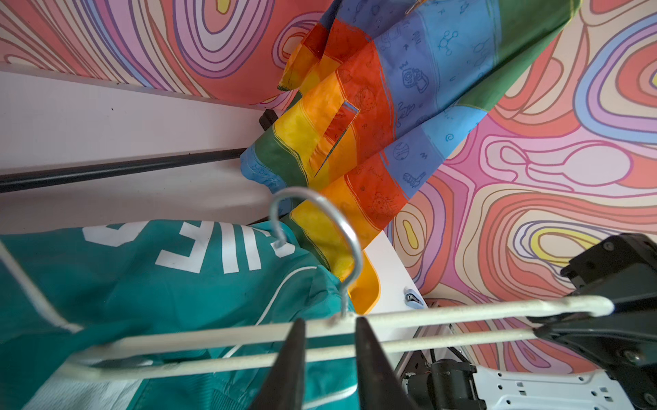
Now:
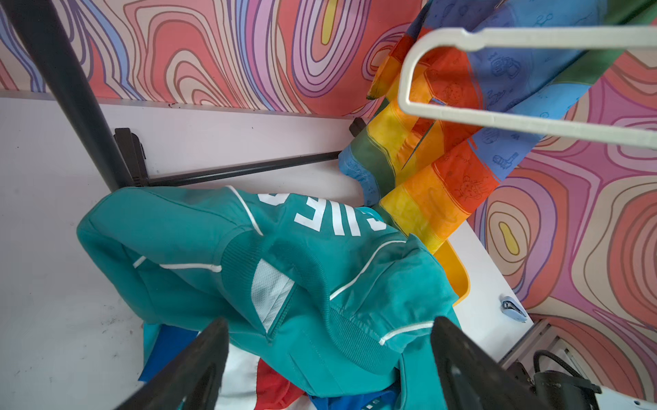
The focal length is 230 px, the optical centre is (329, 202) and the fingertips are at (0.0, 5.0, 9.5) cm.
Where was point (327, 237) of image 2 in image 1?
[212, 280]
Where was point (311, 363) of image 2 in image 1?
out of view
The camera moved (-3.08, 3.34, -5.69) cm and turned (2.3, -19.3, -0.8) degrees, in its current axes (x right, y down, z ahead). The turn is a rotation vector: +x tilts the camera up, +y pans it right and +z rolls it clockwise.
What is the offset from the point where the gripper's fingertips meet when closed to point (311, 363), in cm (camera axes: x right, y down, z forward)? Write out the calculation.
In image 1: out of view, so can't triangulate
Depth by eye ≈ 23.2 cm
Right of the camera ≈ -1.9 cm
Down from the camera ≈ 15.3 cm
Offset = (right, down, depth) - fingertips = (-1.9, 15.3, 23.2) - (0.0, 5.0, 9.5) = (-1.9, 10.3, 13.7) cm
Would the fingertips close on that exact spot? no
